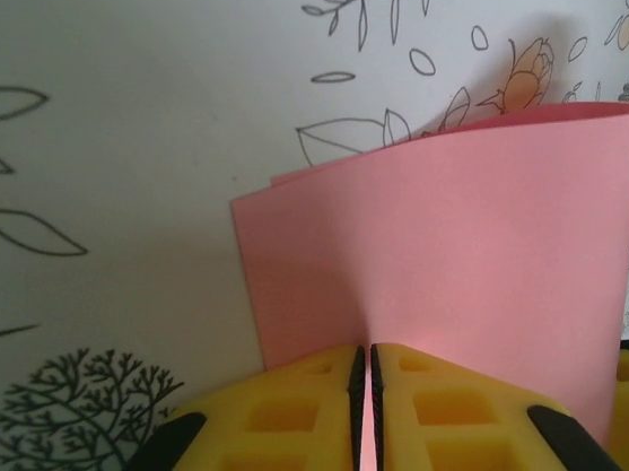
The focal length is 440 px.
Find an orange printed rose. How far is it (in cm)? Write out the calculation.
Position in the image: (530, 75)
Edge pixels: (505, 112), (542, 38)
Apparent span = sqrt((542 - 505)^2 + (112 - 38)^2) = 83 px
Actual span ≈ 1.8 cm
Distance from the camera = focal length * actual span / apparent span = 440 * 1.8 / 83 = 9.5 cm
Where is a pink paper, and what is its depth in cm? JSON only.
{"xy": [470, 245], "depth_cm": 9.4}
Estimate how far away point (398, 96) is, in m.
0.076
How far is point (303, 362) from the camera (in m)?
0.080
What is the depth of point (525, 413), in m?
0.061
